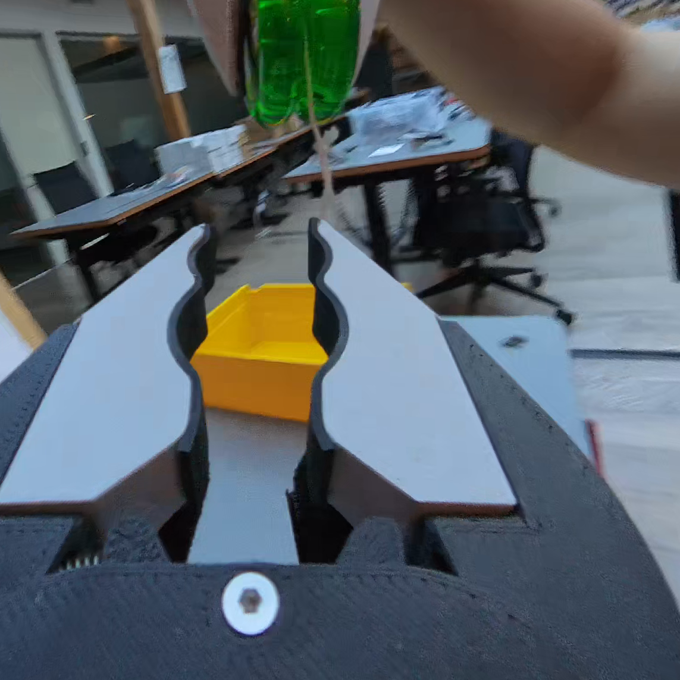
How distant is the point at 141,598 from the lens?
0.05m

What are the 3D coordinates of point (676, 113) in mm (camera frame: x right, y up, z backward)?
(192, 135, -296)

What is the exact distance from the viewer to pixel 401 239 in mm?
3449

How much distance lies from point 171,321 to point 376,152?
6.620ft

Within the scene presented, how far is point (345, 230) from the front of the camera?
9.880 ft

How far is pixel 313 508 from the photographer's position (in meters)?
0.48

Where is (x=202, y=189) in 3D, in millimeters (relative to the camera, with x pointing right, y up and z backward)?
(-974, 1063, -3132)

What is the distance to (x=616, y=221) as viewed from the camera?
3.07 meters

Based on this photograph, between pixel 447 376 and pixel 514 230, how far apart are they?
199.3 cm

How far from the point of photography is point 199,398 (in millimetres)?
78

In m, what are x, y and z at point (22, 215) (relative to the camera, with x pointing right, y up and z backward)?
(-3.231, 1.257, -4.294)

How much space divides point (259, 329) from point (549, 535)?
77.8 centimetres

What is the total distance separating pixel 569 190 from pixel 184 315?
4.23 m

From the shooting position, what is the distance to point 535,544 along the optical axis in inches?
2.67

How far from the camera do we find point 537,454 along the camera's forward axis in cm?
7.8

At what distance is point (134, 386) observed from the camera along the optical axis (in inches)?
3.07
